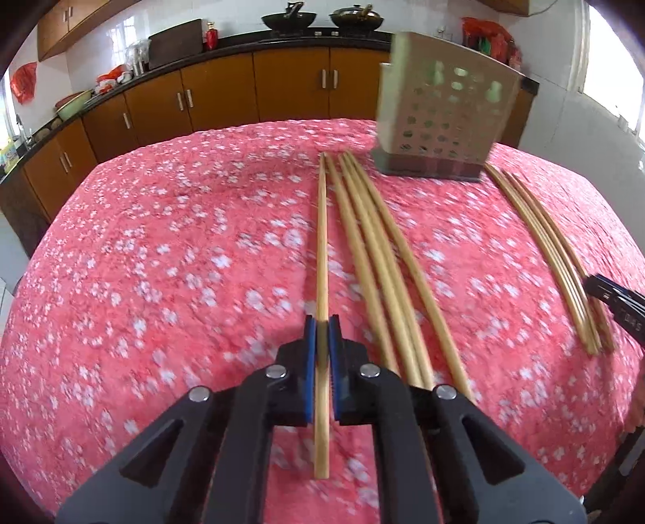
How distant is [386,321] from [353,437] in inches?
2.57

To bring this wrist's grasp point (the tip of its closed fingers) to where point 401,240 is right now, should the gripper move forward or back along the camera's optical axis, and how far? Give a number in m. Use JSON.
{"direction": "forward", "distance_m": 0.034}

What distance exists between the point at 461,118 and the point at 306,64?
45.41 inches

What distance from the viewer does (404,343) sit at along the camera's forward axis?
0.119 meters

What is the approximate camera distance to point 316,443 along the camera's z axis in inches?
3.54

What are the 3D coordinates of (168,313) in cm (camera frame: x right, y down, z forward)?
(-9.6, 3.1, 13.1)

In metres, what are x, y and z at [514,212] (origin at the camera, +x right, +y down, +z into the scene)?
(0.208, -0.055, 0.204)

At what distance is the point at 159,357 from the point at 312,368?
97mm

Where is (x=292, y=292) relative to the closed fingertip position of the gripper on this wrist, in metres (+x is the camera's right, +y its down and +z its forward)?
(-0.017, -0.018, 0.014)

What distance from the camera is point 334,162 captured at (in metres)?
0.238

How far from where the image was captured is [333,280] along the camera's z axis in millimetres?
150

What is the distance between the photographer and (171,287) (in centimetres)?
14.3

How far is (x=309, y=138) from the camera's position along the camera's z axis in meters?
0.277

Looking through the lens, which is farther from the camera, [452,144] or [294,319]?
[452,144]

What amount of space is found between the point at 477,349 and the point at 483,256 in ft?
0.257

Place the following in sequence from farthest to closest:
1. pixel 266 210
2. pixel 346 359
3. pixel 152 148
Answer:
pixel 152 148 > pixel 266 210 > pixel 346 359

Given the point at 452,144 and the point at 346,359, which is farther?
the point at 452,144

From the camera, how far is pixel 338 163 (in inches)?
9.29

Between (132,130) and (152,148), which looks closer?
(152,148)

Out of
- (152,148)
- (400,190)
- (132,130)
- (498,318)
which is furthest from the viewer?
(132,130)

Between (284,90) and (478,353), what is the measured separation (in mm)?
1339

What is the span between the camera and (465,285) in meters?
0.147

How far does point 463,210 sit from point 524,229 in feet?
0.258

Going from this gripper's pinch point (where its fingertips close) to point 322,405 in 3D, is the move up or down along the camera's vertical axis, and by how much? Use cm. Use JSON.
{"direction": "down", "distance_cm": 3.1}

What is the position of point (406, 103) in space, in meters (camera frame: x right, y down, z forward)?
(0.072, -0.135, 0.169)

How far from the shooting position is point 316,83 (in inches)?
40.35

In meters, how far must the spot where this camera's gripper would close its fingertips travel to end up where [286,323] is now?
0.019
